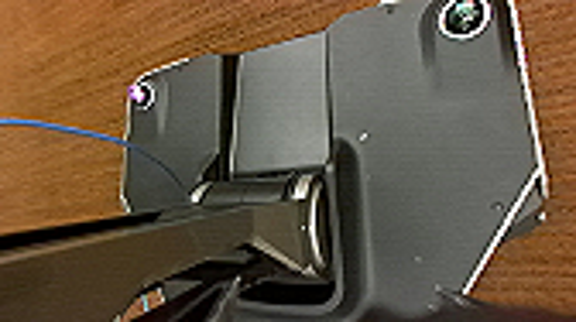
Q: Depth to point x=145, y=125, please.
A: 23.2 in
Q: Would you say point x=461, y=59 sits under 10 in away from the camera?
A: Nope
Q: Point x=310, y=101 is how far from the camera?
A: 19.3 in
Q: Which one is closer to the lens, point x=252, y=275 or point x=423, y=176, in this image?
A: Point x=252, y=275
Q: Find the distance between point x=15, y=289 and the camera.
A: 4.7 in
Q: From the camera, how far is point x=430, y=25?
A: 15.7 in
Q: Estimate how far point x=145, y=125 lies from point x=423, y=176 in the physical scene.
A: 19.3 in
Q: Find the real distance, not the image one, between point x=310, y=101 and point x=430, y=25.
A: 7.5 in
